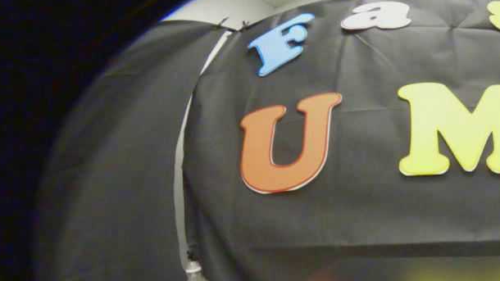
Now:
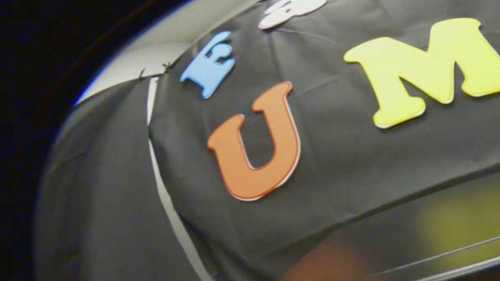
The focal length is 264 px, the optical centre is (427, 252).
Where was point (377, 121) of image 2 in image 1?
[401, 166]
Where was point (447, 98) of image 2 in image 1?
[470, 166]
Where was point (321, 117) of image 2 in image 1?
[355, 141]
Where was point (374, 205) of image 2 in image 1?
[367, 240]
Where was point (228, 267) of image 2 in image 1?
[208, 242]
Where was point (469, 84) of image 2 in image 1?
[493, 159]
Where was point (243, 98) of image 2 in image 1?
[293, 92]
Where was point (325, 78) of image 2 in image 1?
[373, 105]
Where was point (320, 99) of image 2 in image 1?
[361, 124]
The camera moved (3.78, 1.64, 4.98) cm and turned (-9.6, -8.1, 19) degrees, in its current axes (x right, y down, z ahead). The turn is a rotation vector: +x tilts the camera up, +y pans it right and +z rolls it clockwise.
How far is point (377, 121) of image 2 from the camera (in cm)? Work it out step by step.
Same point in image 1: (401, 166)
Lens distortion: too large to triangulate
Depth by eye: about 45.9 cm
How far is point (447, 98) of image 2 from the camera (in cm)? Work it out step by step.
Same point in image 1: (470, 166)
Lens distortion: too large to triangulate
Depth by eye: about 43.5 cm
